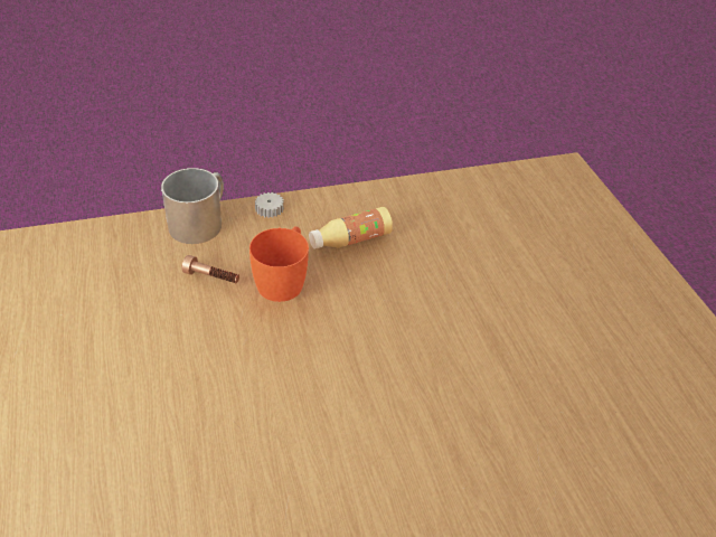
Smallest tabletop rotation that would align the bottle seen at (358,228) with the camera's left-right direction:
26 deg
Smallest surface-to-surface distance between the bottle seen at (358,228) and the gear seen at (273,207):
10 centimetres
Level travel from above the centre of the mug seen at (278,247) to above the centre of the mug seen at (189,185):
21 centimetres
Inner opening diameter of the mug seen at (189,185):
9 centimetres
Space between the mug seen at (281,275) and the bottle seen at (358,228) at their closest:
2 centimetres
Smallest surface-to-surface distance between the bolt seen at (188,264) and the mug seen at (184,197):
5 centimetres
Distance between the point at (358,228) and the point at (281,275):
19 centimetres
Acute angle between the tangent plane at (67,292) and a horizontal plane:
0 deg
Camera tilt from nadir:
46 deg
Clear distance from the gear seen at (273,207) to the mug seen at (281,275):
11 centimetres
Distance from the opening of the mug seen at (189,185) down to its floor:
8 centimetres
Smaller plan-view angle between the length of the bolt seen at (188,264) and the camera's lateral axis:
19 deg
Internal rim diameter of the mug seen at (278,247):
9 centimetres
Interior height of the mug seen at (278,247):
7 centimetres
